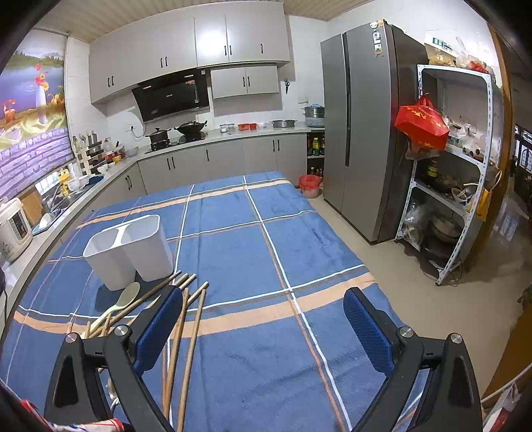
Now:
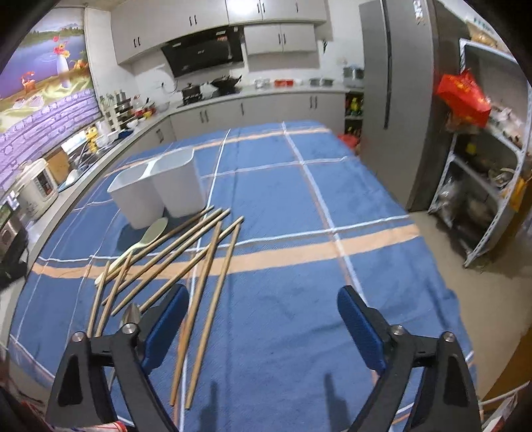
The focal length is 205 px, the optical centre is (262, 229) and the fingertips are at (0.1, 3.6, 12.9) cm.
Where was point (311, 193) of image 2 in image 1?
[270, 253]
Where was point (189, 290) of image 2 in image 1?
[165, 351]
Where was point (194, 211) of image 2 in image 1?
[163, 276]
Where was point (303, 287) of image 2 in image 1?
[266, 345]
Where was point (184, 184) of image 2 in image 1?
[152, 252]
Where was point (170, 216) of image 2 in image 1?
[142, 280]
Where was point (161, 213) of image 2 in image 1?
[133, 277]
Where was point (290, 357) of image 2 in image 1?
[261, 403]
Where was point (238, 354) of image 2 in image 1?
[215, 404]
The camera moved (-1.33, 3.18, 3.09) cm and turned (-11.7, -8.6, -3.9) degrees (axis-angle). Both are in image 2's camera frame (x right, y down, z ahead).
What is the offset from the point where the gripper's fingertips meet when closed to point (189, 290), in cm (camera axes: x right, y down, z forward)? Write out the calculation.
Same point in image 1: (165, 351)
Lens distortion: too large to triangulate
Depth ~ 22.3 cm
Right of the camera ~ -8.7 cm
Down from the camera ~ 7.2 cm
From the fingertips = (right, down, depth) - fingertips = (-8.7, 7.2, 22.3) - (0.1, 3.6, 12.9) = (-8.8, 3.6, 9.4) cm
If I closed now, would that point be between the fingertips? no
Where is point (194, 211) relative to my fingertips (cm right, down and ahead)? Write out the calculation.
Same point in image 1: (163, 276)
Lens distortion: too large to triangulate
Depth ~ 32.2 cm
Right of the camera ~ -11.1 cm
Down from the camera ~ -3.0 cm
From the fingertips = (right, down, depth) - fingertips = (-11.1, -3.0, 32.2) - (0.1, 3.6, 12.9) = (-11.2, -6.6, 19.3) cm
If I closed now, would that point be between the fingertips? no
